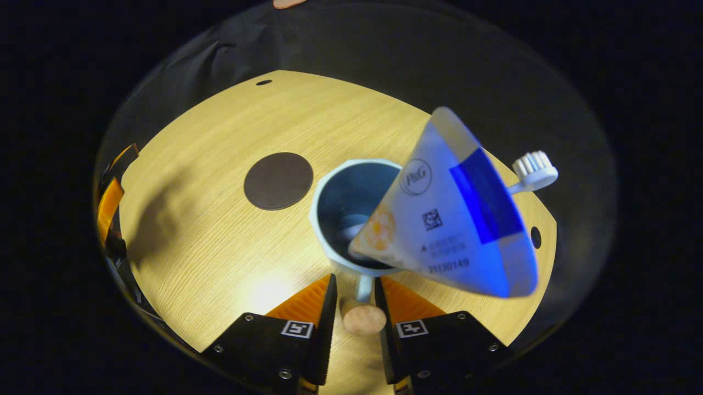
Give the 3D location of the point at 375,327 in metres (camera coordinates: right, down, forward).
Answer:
(0.012, 0.073, 0.068)

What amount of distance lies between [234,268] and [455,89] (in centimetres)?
49.3

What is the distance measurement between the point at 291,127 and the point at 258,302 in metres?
0.324

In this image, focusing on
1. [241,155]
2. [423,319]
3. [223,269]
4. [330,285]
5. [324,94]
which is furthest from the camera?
[324,94]

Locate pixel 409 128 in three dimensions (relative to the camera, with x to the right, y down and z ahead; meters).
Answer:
(0.115, -0.169, 0.312)

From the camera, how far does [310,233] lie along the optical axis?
0.198m

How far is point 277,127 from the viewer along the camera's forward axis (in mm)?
288

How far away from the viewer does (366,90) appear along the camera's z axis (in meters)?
0.371

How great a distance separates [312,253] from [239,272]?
0.100 m

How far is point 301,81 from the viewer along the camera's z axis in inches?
15.38

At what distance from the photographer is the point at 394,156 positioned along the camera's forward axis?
0.887 feet

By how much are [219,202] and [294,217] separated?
12.6 cm

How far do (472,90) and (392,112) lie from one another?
7.42 inches

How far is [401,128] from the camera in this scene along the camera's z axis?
0.309 metres

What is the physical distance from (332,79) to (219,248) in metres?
0.533

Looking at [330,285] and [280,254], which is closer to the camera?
[330,285]

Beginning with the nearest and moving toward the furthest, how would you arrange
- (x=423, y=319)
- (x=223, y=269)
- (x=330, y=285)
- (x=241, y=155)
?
(x=423, y=319) < (x=330, y=285) < (x=223, y=269) < (x=241, y=155)

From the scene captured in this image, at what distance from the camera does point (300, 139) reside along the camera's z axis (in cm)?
27.4

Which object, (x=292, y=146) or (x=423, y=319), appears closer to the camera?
(x=423, y=319)

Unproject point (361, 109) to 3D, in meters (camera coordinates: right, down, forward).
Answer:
(0.020, -0.227, 0.334)

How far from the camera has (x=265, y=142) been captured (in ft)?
0.869

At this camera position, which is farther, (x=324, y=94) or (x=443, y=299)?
(x=324, y=94)

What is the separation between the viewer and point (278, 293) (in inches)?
6.32
